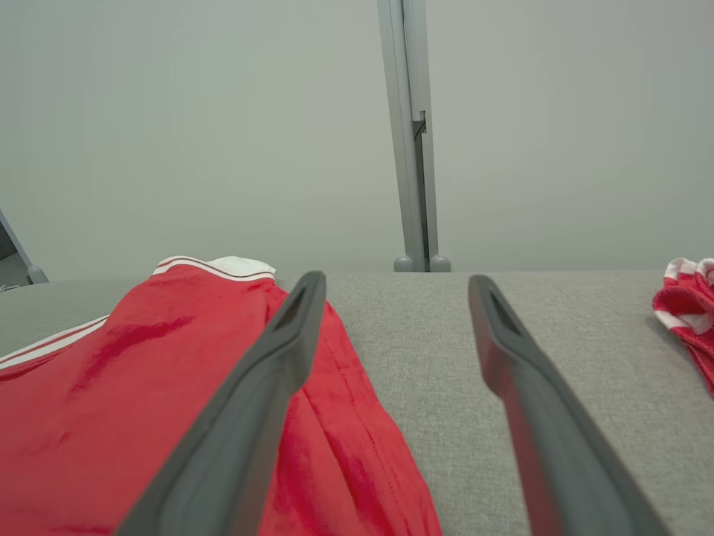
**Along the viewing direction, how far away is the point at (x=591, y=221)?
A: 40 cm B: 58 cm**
B: 58 cm

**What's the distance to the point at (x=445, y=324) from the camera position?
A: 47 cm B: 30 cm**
B: 30 cm

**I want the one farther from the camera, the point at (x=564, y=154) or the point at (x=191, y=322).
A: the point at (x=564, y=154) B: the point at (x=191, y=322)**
A: the point at (x=564, y=154)

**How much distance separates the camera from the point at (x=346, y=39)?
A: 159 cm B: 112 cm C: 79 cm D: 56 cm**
D: 56 cm

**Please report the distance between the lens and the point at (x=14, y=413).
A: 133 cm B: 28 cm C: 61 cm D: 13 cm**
B: 28 cm

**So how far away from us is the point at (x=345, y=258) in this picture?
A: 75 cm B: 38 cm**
A: 75 cm

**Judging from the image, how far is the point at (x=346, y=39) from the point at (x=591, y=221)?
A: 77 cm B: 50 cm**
B: 50 cm

